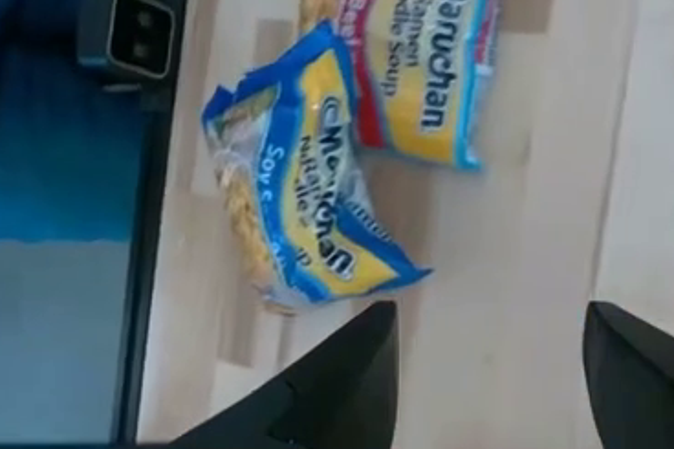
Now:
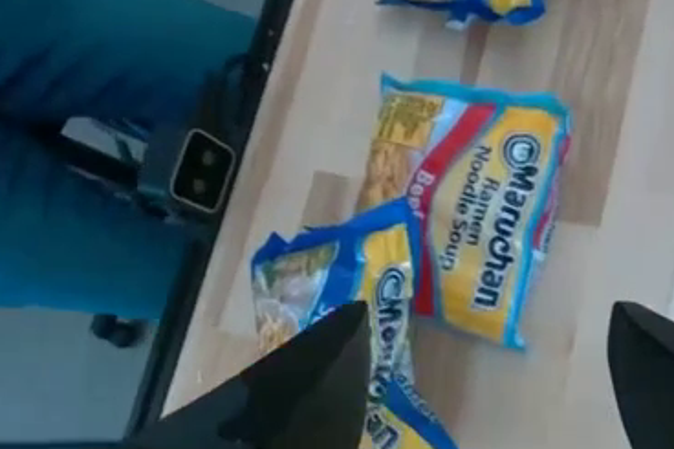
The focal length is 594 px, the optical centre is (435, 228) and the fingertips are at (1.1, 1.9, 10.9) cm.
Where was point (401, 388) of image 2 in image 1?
[353, 215]
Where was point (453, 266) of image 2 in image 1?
[395, 91]
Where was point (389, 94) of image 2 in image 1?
out of view
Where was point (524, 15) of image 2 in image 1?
out of view
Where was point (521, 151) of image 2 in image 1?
out of view
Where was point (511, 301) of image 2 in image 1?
[458, 118]
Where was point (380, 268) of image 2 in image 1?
[318, 99]
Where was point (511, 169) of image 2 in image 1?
out of view
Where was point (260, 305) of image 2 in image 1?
[216, 158]
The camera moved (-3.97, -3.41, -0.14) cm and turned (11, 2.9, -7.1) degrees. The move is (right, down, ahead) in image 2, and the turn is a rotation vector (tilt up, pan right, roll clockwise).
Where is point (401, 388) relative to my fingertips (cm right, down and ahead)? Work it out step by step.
Same point in image 1: (353, 215)
Lens distortion: small
Without the rotation = (353, 215) rotated by (-11, -2.9, 7.1) degrees = (316, 318)
Parallax in x = 316 − 401 = -85 px
Pixels from centre = 316 − 435 = -119 px
Depth = (focal length × move right − pixels from centre × move ahead) / parallax = (594 × (-3.97) − (-119) × (-0.14)) / (-85) = (-2358.18 − 16.66) / (-85) = -2374.84 / (-85) = 27.9 cm
Right of the camera = (x − centre x) × depth / focal length = (401 − 435) × 27.9 / 594 = -1.6 cm
Down from the camera = (y − centre y) × depth / focal length = (388 − 228) × 27.9 / 594 = 7.5 cm
Offset = (right, down, depth) − fingertips = (-1.6, 7.5, 27.9) − (1.1, 1.9, 10.9) = (-2.7, 5.6, 17.0) cm
Between the fingers? no
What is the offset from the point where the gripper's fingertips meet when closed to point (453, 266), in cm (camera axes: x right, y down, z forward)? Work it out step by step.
Same point in image 1: (395, 91)
Lens distortion: small
Without the rotation = (395, 91) rotated by (-11, -2.9, 7.1) degrees = (376, 201)
Parallax in x = 376 − 453 = -77 px
Pixels from centre = 376 − 435 = -59 px
Depth = (focal length × move right − pixels from centre × move ahead) / parallax = (594 × (-3.97) − (-59) × (-0.14)) / (-77) = (-2358.18 − 8.26) / (-77) = -2366.44 / (-77) = 30.7 cm
Right of the camera = (x − centre x) × depth / focal length = (453 − 435) × 30.7 / 594 = 0.9 cm
Down from the camera = (y − centre y) × depth / focal length = (266 − 228) × 30.7 / 594 = 2.0 cm
Offset = (right, down, depth) − fingertips = (0.9, 2.0, 30.7) − (1.1, 1.9, 10.9) = (-0.2, 0.1, 19.8) cm
Between the fingers? no
